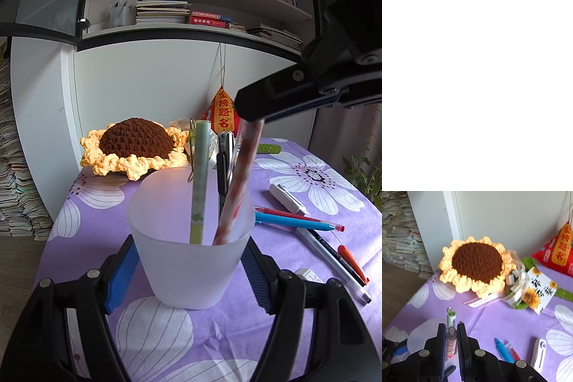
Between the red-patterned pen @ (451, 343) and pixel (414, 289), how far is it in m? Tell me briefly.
The segment joining pixel (414, 289) and the red-patterned pen @ (451, 343) has a length of 1.070 m.

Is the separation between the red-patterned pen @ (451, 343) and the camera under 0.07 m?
nope

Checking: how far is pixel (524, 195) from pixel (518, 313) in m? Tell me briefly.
Pixel (518, 313) lies at a distance from pixel (524, 195) of about 0.450 m.

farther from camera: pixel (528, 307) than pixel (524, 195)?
nope

